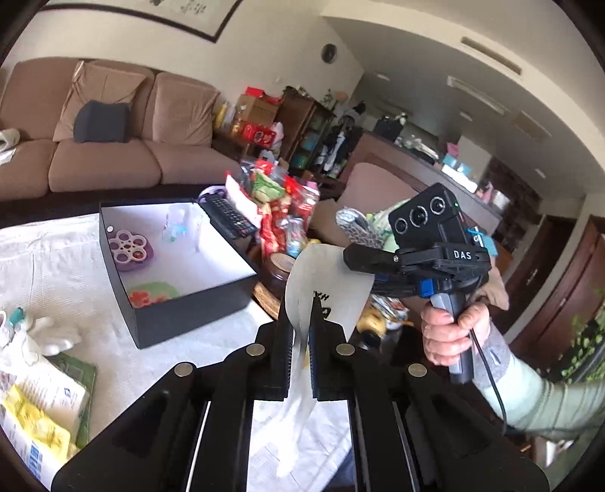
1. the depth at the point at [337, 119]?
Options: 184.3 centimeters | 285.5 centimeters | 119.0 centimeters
285.5 centimeters
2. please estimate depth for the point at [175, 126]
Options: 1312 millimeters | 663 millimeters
1312 millimeters
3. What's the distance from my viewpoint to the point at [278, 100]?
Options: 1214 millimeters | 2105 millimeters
2105 millimeters
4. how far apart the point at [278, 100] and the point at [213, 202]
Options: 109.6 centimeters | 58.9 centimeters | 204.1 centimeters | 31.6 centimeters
204.1 centimeters
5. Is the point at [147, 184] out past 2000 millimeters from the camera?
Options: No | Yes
No
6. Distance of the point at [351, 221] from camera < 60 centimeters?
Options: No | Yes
No
